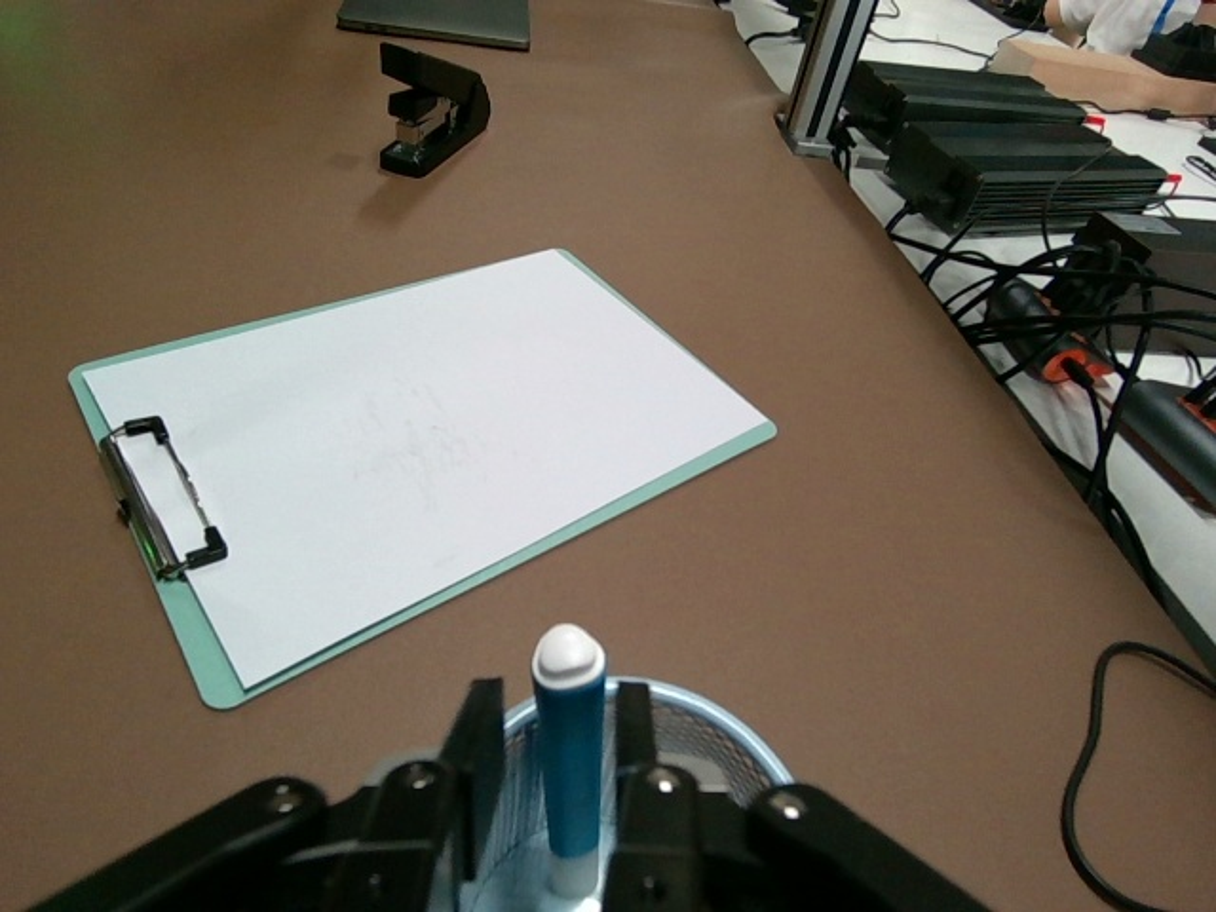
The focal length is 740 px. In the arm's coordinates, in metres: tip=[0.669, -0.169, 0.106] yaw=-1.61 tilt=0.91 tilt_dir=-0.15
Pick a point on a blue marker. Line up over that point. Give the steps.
Blue marker: at (570, 751)
Spot straight below the gripper: (564, 727)
Gap right in the picture ≈ 0.000 m
Gap up in the picture ≈ -0.008 m
Picture right, in the arm's axes = (cos(yaw), sin(yaw)) = (cos(-1.61), sin(-1.61)) = (-0.039, -0.999)
Picture up, in the arm's axes = (-sin(yaw), cos(yaw)) = (0.999, -0.039)
Move = gap right × picture right + gap up × picture up = 0.000 × (-0.039, -0.999) + (-0.008) × (0.999, -0.039) = (-0.008, 0.000) m
Goal = tip + move = (0.669, -0.169) + (-0.008, 0.000) = (0.661, -0.169) m
Distance to move = √((-0.008)² + 0.000²) = 0.008 m
Lined up before the move (within 0.02 m)? 0.008 < 0.02, so yes
